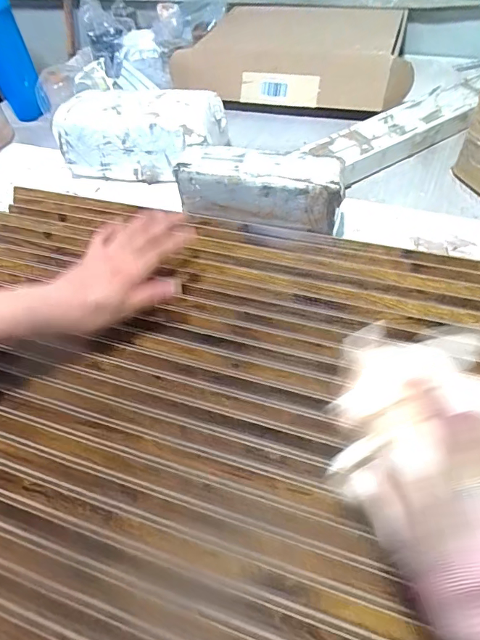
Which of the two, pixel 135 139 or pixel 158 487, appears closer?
pixel 158 487

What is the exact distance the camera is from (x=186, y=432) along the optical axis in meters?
0.367

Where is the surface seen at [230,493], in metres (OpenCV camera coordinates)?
(-0.007, 0.138, 0.334)

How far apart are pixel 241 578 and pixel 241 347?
7.79 inches

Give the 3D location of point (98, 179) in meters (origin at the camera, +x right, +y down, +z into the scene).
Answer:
(-0.244, -0.241, 0.718)

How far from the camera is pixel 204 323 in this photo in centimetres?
44.1

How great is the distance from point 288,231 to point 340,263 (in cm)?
8.1

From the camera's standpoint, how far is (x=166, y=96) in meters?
0.669

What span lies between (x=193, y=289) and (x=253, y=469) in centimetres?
21.3

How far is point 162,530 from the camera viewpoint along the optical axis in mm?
320

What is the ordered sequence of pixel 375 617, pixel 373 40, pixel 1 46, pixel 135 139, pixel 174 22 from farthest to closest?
1. pixel 174 22
2. pixel 1 46
3. pixel 373 40
4. pixel 135 139
5. pixel 375 617

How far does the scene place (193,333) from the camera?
435 millimetres

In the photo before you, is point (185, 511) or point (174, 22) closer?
point (185, 511)

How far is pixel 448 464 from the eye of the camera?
21.1 cm

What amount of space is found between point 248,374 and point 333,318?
10.9 cm

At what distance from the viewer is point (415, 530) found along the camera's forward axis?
0.209 m

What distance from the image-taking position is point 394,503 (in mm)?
233

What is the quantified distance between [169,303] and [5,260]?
24.6 centimetres

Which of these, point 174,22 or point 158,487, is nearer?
point 158,487

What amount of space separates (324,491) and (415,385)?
4.59 inches

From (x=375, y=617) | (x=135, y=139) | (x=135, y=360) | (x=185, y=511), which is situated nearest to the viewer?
(x=375, y=617)

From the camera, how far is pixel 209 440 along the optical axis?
0.362m

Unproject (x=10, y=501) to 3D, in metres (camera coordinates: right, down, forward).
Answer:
(-0.188, 0.148, 0.342)
